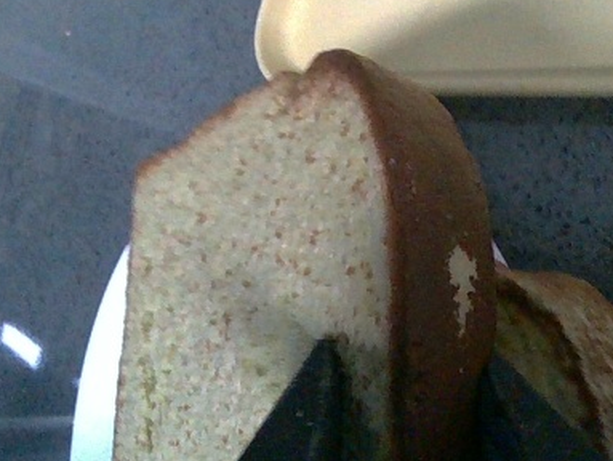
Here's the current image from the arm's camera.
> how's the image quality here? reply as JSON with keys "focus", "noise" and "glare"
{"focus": "soft", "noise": "grainy", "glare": "bright reflection on the countertop at left"}
> For this image, is the point at (53, 114) less than 200 mm away from the camera?
No
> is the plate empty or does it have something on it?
The plate has food on it.
> Depth estimate for the point at (484, 143), please.
187 mm
> Distance of the slice at pixel (250, 308) from the lens?
115 mm
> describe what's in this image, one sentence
A close-up of a thick piece of brown-crusted bread or cake on a white plate, with another piece to the right, a cream-coloured tray-like object behind, dark blurry shapes at the bottom edge, and a dark speckled countertop underneath.
